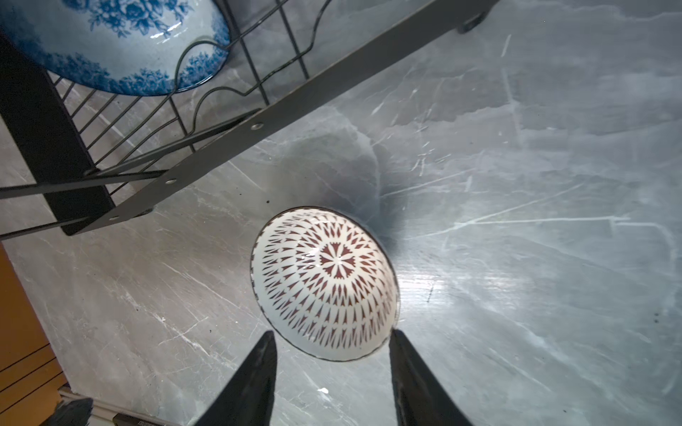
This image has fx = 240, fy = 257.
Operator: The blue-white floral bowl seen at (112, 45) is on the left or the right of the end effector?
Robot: left
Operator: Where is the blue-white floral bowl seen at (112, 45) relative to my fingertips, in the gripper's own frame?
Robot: left 169 millimetres, up 109 millimetres, forward 160 millimetres
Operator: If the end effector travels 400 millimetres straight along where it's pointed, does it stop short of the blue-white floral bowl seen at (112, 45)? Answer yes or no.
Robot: no
